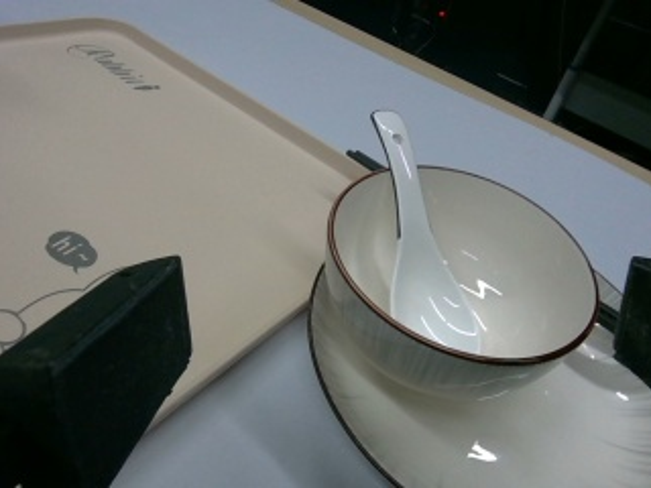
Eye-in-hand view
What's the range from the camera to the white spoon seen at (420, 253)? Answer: Around 21.2 centimeters.
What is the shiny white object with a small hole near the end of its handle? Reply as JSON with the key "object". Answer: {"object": "spoon"}
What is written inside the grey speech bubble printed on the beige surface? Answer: The greeting "hi~"
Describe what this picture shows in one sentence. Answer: A white bowl with a spoon in it sits on a plate beside a beige tray on a pale table, with dark gripper jaws at the edges of the view.
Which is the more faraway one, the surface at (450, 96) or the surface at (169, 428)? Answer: The surface at (450, 96) is the farther one.
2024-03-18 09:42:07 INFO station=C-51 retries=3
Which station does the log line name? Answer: The log line names station C-51.
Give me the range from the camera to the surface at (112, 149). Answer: 31.2 centimeters from the camera.
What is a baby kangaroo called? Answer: A baby kangaroo is called a joey.
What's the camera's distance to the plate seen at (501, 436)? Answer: 19.4 centimeters from the camera.
